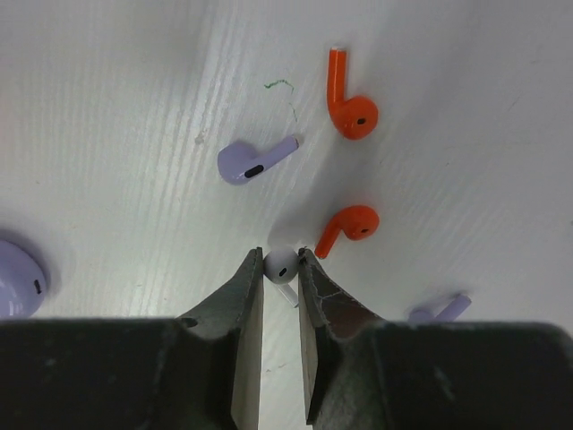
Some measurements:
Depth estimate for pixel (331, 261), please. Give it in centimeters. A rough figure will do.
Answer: From where the picture was taken, pixel (331, 261) is about 16 cm away.
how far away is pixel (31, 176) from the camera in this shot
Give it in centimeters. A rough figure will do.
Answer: The distance from the camera to pixel (31, 176) is 16 cm.
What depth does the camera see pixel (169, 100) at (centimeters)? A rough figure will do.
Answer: Seen from the camera, pixel (169, 100) lies at a depth of 14 cm.
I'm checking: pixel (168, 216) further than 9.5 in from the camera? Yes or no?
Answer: no
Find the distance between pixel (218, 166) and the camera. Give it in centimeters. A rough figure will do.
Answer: Looking through the camera, pixel (218, 166) is about 14 cm away.
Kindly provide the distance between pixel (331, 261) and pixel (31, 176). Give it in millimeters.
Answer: As the crow flies, pixel (331, 261) to pixel (31, 176) is 143 mm.
